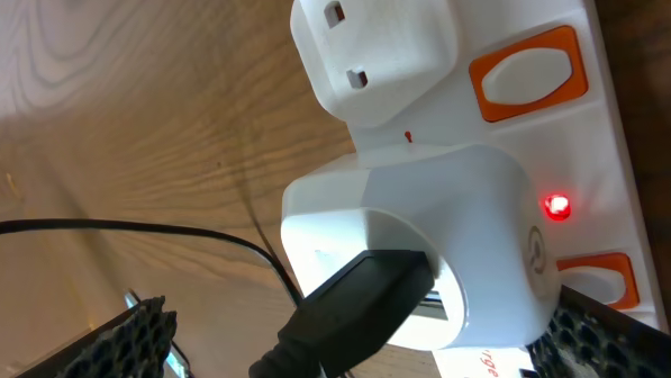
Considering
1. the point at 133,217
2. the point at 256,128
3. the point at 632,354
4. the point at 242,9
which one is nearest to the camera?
the point at 632,354

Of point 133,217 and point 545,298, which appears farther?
point 133,217

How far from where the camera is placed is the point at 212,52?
18.6cm

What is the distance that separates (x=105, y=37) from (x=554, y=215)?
0.302m

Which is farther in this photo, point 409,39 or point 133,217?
point 133,217

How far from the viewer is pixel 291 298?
23.4cm

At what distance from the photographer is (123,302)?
610 millimetres

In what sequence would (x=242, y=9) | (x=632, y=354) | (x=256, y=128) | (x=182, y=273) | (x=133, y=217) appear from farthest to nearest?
(x=133, y=217)
(x=182, y=273)
(x=256, y=128)
(x=242, y=9)
(x=632, y=354)

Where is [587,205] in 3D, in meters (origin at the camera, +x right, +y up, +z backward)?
(0.059, -0.004, -0.085)

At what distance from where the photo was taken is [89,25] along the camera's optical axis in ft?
0.880

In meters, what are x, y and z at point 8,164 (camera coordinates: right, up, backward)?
(-0.777, 0.057, -0.856)

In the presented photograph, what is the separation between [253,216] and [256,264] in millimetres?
42

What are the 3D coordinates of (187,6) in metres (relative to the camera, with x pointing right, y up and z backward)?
(-0.076, 0.094, -0.185)

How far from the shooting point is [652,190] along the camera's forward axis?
0.306 ft

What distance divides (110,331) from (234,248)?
0.186 meters

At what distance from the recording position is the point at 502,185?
0.070 metres

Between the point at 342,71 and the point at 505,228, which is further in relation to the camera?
the point at 342,71

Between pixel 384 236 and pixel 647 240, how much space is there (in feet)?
0.253

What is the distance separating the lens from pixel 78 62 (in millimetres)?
312

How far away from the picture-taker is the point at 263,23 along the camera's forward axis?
0.157 metres

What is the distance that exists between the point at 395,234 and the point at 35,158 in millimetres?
741

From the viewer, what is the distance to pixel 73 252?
738mm

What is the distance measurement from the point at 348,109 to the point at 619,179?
70 millimetres
